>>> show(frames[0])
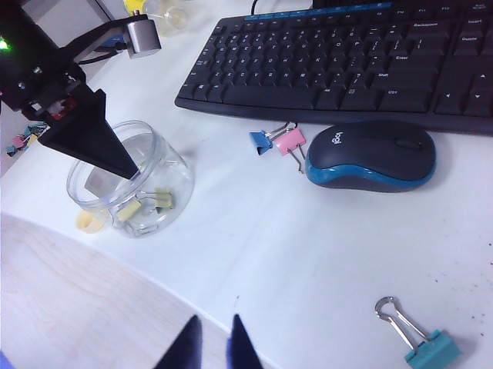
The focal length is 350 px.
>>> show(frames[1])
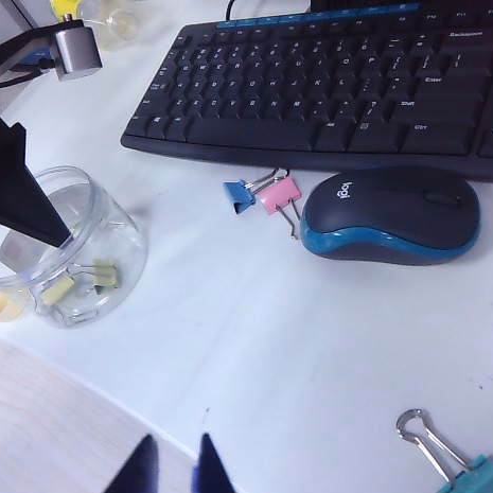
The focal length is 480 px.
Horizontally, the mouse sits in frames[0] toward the right.
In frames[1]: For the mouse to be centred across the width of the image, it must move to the left.
